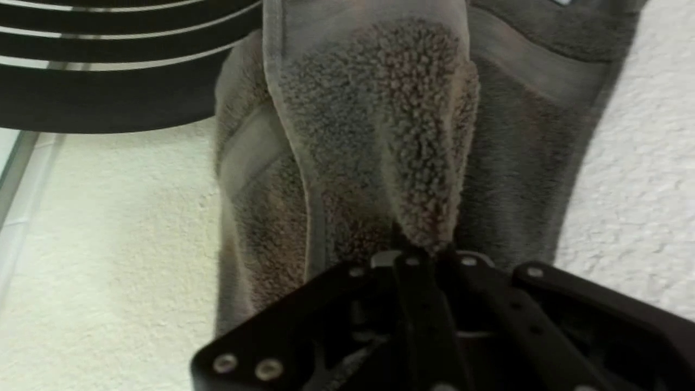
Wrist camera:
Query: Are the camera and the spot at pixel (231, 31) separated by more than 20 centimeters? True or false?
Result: True.
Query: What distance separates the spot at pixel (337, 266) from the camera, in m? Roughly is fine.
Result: 0.12 meters.
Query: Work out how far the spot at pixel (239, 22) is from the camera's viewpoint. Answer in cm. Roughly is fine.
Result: 34 centimeters.
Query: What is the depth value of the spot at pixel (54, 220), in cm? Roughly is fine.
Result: 46 centimeters.
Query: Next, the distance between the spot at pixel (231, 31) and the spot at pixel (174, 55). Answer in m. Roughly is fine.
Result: 0.06 meters.
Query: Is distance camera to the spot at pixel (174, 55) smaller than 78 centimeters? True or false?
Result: True.
